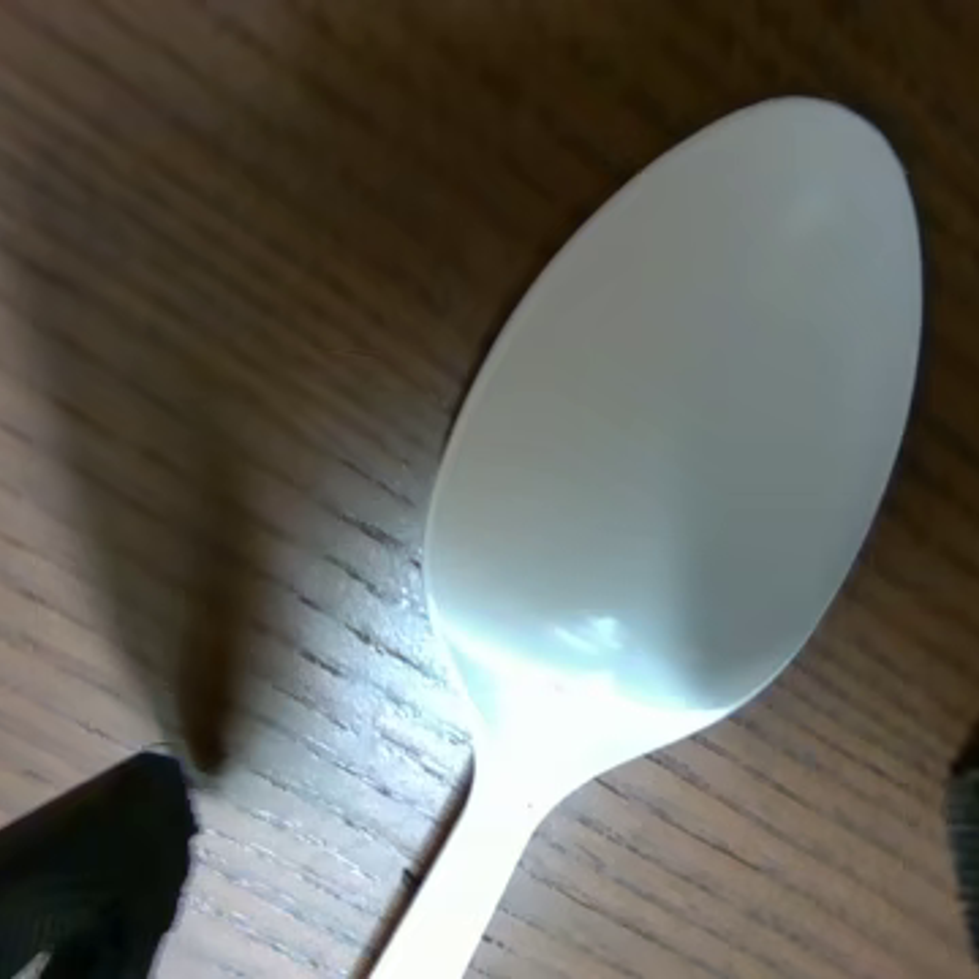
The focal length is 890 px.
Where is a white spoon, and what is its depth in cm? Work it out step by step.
Location: (667, 466)
Edge pixels: (445, 460), (805, 640)
Span in the image = √((805 - 445)² + (640 - 460)²) = 402 px
Actual span ≈ 3.9 cm
Depth = focal length × actual span / span in the image = 890 × 3.9 / 402 = 8.6 cm
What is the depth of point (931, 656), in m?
0.09
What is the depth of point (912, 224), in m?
0.07
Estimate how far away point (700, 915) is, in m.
0.11
